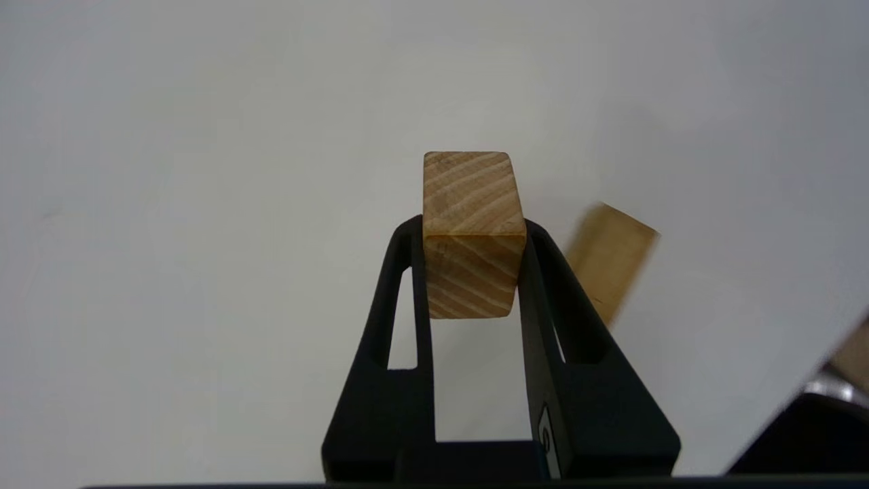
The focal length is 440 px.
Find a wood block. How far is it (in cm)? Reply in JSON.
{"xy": [474, 230], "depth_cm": 10.5}
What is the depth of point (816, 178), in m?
0.273
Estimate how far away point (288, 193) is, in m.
0.274
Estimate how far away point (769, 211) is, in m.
0.272
